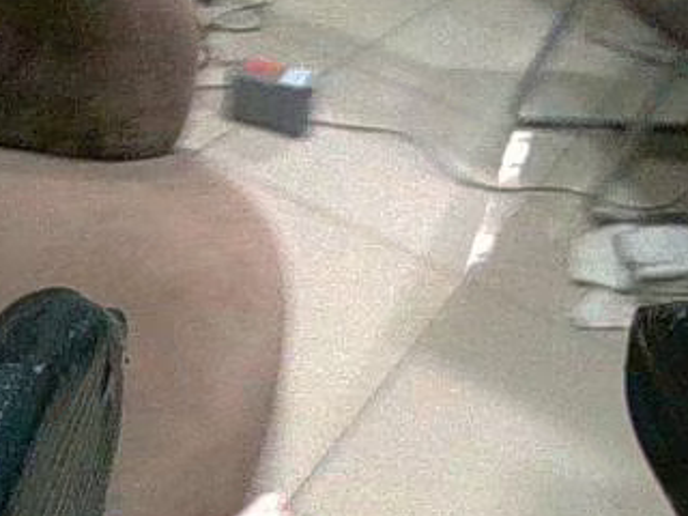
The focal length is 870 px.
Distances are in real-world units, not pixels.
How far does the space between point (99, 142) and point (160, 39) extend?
0.424 ft

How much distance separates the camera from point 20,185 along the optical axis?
830mm

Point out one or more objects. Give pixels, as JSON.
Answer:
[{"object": "small plug box", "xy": [274, 95]}]

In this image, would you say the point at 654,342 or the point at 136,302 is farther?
the point at 136,302

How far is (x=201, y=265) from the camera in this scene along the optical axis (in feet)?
2.552

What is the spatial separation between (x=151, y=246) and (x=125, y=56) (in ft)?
0.666

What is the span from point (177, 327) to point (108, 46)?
31.6 centimetres

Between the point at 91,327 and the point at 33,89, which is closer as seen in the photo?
the point at 91,327

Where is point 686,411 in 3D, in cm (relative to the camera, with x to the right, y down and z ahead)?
(3.6, 1.6, 9.1)

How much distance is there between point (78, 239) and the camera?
0.765 m

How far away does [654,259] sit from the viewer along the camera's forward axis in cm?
138.7

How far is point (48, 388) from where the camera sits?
0.240ft

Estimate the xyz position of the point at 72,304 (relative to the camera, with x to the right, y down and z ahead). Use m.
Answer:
(-0.028, 0.005, 0.090)

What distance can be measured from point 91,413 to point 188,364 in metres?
0.597

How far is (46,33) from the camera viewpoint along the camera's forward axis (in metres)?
0.837

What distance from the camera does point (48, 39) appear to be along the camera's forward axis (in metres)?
0.838

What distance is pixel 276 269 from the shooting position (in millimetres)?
826
